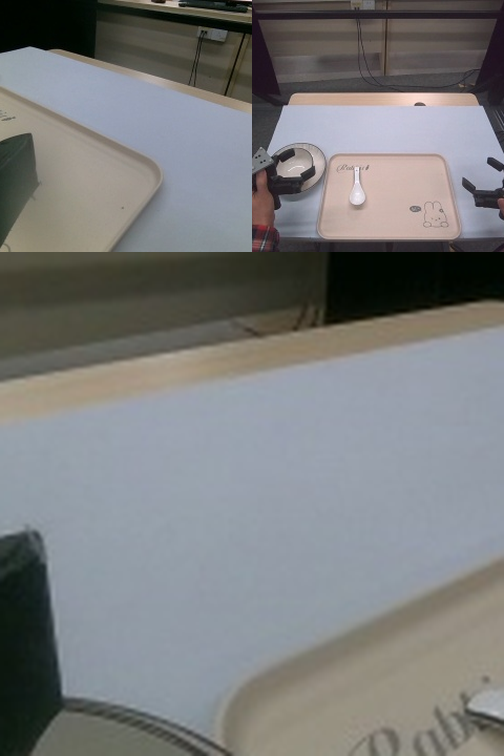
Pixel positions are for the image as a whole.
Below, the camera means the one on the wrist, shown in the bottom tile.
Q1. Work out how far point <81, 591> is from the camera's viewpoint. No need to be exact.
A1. Approximately 31 cm

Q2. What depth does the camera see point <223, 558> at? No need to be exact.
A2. Approximately 33 cm

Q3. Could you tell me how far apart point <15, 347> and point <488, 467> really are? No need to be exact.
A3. Approximately 129 cm

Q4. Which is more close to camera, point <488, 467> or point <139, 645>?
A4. Point <139, 645>

